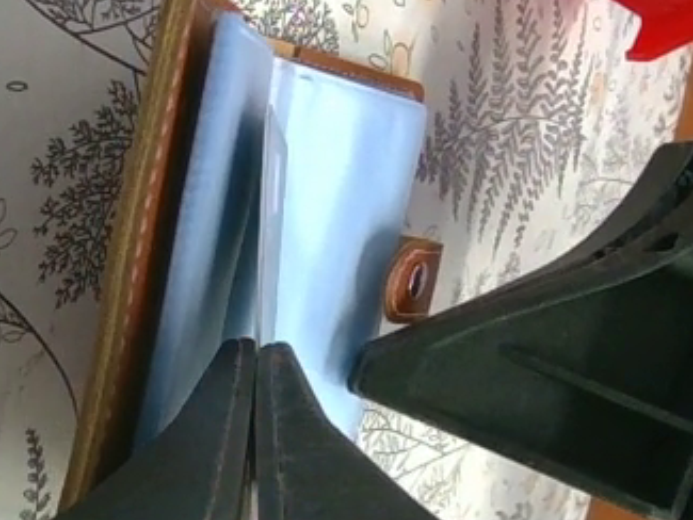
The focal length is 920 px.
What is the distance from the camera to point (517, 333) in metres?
0.214

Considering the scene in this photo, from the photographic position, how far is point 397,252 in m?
0.238

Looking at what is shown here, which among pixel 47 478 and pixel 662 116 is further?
pixel 662 116

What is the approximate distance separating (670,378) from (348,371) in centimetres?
7.5

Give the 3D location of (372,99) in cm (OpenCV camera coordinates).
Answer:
(0.5, -3.8, 21.5)

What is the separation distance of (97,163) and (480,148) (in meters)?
0.172

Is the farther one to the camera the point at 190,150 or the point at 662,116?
the point at 662,116

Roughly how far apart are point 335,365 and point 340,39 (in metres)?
0.077

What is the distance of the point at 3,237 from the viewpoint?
14.3 cm

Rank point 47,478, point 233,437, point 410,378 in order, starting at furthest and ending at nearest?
point 410,378 > point 47,478 > point 233,437

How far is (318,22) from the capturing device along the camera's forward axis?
0.680 feet

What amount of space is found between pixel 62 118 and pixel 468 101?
16.6 centimetres

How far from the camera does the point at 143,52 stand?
162 mm

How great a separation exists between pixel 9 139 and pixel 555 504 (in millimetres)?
424

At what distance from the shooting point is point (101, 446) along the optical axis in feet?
0.404

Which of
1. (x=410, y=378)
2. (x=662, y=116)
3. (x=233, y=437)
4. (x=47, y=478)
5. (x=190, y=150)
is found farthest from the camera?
(x=662, y=116)

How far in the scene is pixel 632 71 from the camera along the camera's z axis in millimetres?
445

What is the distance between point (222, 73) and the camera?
13.4 centimetres

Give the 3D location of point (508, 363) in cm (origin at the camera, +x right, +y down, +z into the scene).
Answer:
(3.7, 2.4, 21.6)

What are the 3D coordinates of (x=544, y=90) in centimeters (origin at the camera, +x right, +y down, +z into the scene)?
(7.3, -6.3, 34.6)

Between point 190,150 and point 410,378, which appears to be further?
point 410,378

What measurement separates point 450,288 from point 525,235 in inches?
2.60

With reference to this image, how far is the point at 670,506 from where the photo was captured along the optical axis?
0.216m
